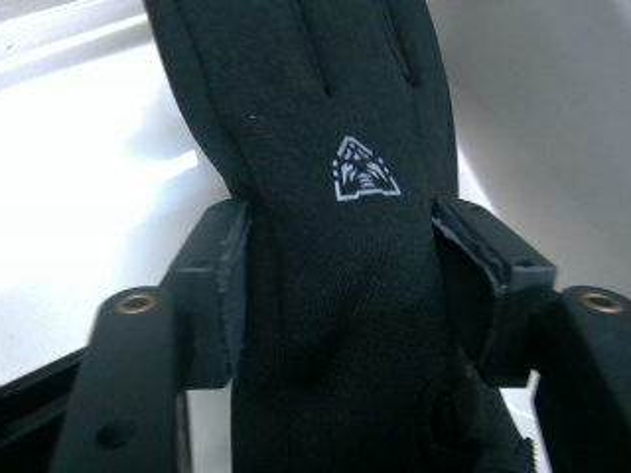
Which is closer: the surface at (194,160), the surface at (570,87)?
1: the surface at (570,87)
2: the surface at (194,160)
2: the surface at (194,160)

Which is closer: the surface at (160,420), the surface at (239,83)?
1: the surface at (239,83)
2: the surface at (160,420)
2: the surface at (160,420)

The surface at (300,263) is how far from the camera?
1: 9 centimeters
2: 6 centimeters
1: 9 centimeters

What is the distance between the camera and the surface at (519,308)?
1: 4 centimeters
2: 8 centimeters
2: 8 centimeters

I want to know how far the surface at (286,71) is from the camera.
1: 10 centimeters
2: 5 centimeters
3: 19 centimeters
1: 10 centimeters

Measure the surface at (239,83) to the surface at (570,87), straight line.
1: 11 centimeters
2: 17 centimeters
2: 17 centimeters

